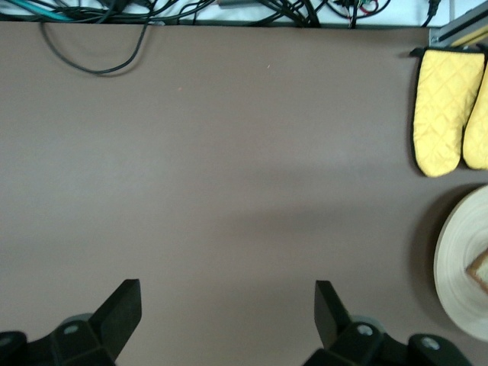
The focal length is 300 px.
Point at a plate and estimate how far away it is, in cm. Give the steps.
Pixel: (463, 238)
Edges: (460, 201), (460, 328)
Size in pixels = 328 - 201 = 127 px
True size ≈ 24.0 cm
Depth = focal length · true size / size in pixels = 300 · 24.0 / 127 = 56.7 cm
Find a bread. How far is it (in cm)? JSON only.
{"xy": [476, 270], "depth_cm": 54.9}
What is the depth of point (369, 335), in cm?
10.1
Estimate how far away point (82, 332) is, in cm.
10.3
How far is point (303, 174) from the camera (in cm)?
51.9
